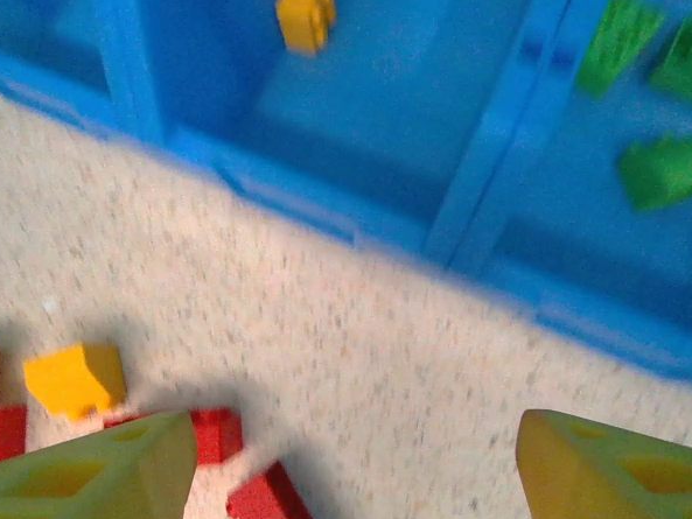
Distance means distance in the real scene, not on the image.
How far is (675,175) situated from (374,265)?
0.15m

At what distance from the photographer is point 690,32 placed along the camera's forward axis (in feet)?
0.79

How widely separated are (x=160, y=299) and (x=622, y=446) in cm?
23.6

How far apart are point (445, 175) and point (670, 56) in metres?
0.13

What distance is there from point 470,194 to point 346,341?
0.374ft

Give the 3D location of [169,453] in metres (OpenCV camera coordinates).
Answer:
(-0.032, 0.035, 0.082)

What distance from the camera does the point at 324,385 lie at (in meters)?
0.24

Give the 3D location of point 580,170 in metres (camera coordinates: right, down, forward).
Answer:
(0.128, -0.048, 0.247)

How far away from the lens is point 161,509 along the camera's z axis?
7.8 centimetres

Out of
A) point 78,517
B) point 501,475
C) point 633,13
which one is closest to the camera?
point 78,517

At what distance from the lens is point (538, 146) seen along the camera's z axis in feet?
0.46

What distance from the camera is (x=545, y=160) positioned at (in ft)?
0.82

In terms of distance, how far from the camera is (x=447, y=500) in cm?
22.1

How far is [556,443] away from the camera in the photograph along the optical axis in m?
0.08

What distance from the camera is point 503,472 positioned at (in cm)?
22.2

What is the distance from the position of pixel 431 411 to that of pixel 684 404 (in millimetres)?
125

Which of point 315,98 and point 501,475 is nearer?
point 501,475

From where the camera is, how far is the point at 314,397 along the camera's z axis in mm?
237

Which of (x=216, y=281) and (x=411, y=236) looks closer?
(x=411, y=236)

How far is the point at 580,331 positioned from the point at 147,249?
22.9cm

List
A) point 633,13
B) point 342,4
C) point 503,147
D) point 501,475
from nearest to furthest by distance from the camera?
point 503,147
point 501,475
point 633,13
point 342,4

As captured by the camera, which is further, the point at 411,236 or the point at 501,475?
the point at 501,475

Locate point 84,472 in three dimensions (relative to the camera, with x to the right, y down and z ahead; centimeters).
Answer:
(-4.0, 3.3, 7.0)
